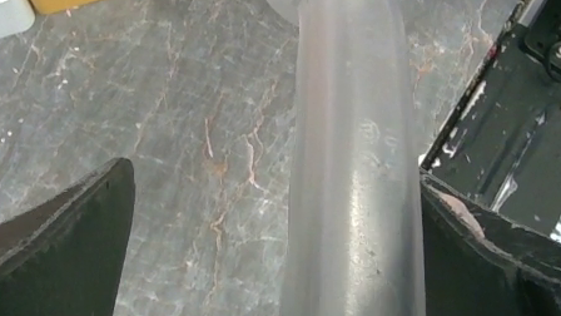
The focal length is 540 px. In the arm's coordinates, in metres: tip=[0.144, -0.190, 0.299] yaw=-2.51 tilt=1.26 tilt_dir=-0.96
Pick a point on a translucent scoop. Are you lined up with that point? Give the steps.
Translucent scoop: pixel (344, 277)
Going straight down, the gripper lands at: (232, 263)
Gap right in the picture: about 0.013 m
Gap up in the picture: about -0.031 m
Picture right, in the arm's axes = (cos(yaw), sin(yaw)) = (cos(-2.51), sin(-2.51)) = (-0.807, -0.590)
Picture up, in the arm's axes = (-sin(yaw), cos(yaw)) = (0.590, -0.807)
Move = gap right * picture right + gap up * picture up = 0.013 * (-0.807, -0.590) + (-0.031) * (0.590, -0.807) = (-0.029, 0.017) m
Goal = tip + move = (0.144, -0.190) + (-0.029, 0.017) = (0.115, -0.173) m
Distance to move = sqrt((-0.029)^2 + 0.017^2) = 0.034 m
Lined up (within 0.02 m)? 0.034 >= 0.02, so no
